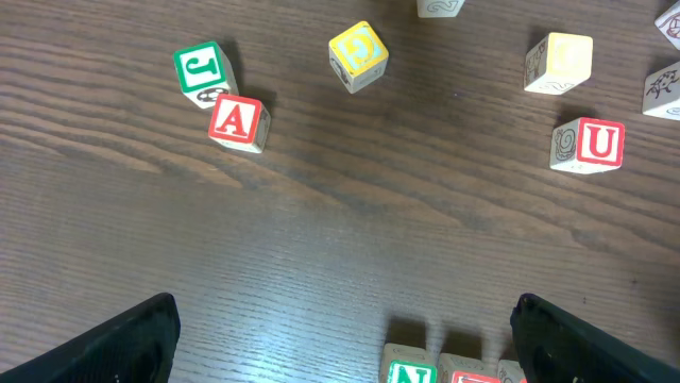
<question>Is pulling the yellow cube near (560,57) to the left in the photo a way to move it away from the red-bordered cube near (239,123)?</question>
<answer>no</answer>
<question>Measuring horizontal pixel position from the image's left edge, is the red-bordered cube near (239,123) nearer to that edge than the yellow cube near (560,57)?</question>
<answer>yes</answer>
